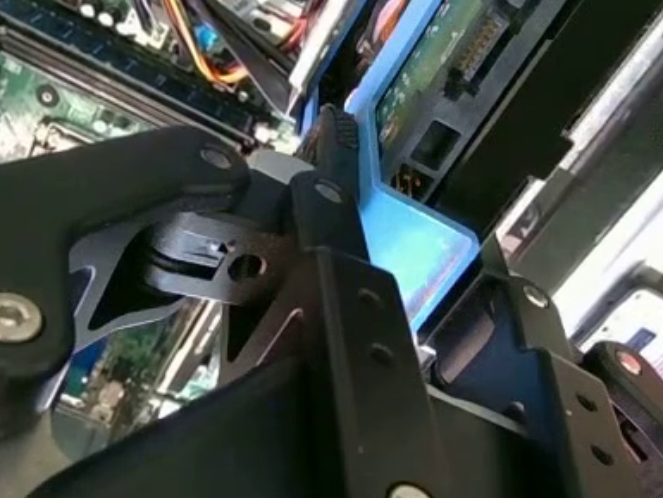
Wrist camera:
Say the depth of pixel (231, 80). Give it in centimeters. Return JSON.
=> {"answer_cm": 31.0}
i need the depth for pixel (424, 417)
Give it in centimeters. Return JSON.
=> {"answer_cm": 7.5}
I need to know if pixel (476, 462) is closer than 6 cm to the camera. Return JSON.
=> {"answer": false}
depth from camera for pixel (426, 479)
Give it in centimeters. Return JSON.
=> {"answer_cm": 6.8}
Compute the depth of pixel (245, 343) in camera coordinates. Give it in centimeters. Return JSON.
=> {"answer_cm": 10.8}
